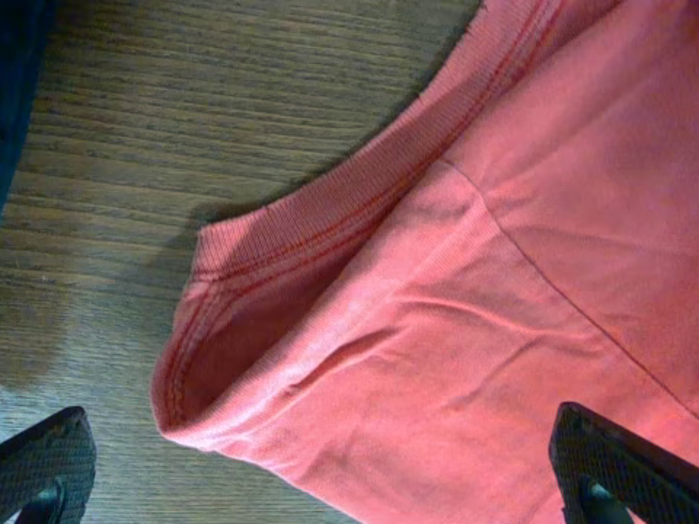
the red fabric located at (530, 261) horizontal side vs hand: Right
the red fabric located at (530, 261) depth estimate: 16 centimeters
